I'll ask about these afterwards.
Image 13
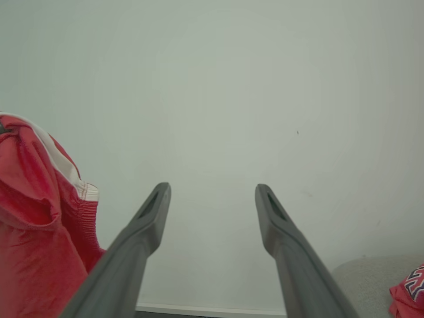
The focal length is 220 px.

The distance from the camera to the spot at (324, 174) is 0.523 m.
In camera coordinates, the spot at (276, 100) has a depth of 0.525 m.
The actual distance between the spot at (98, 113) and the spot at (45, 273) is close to 0.555 m.
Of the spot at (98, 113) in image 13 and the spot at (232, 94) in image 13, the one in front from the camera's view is the spot at (232, 94) in image 13.
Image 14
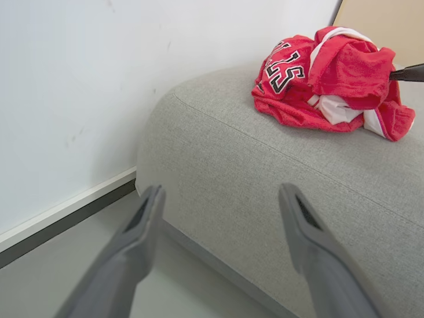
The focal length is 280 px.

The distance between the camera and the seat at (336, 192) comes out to 0.357 m.
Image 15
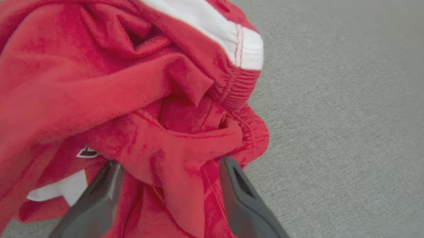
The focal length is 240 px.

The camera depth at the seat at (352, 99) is 0.261 m.
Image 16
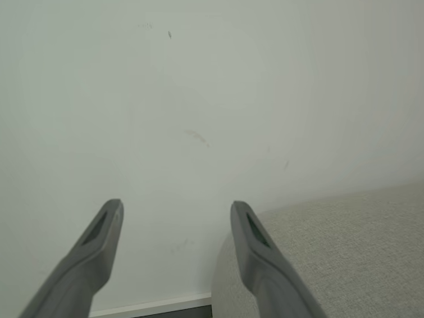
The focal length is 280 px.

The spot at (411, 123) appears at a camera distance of 0.549 m.
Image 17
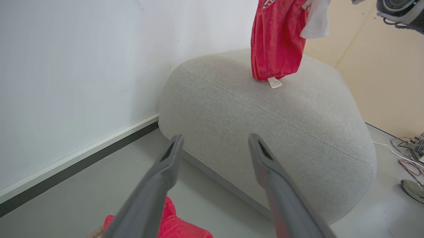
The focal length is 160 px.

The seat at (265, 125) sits 0.348 m from the camera.
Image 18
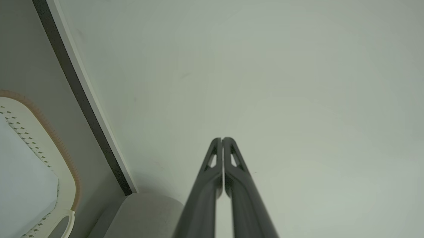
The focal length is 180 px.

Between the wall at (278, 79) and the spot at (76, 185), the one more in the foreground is the spot at (76, 185).
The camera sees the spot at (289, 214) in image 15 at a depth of 0.174 m.
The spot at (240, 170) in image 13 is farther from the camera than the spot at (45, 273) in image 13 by 0.397 m.
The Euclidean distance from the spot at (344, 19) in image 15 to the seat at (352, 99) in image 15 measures 0.145 m.
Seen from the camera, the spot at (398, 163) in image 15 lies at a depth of 0.234 m.
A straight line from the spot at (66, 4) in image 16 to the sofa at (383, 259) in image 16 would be 0.511 m long.
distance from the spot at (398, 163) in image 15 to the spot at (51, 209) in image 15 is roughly 0.283 m
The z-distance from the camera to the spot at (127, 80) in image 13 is 0.605 m.
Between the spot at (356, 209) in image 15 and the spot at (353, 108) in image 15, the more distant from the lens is the spot at (353, 108) in image 15.
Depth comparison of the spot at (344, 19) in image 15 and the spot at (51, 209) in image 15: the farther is the spot at (344, 19) in image 15.
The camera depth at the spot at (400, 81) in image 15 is 0.308 m.
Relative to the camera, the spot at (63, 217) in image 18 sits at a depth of 0.406 m.
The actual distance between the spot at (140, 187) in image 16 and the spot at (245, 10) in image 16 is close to 0.334 m.
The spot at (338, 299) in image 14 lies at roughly 0.064 m from the camera.
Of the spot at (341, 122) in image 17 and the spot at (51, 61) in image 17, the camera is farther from the spot at (341, 122) in image 17.
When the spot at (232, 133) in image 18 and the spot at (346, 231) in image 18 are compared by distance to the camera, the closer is the spot at (232, 133) in image 18.
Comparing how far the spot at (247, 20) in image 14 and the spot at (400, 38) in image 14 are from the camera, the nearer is the spot at (247, 20) in image 14.
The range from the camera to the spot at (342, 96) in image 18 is 0.544 m.
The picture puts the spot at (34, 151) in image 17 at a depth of 0.340 m.
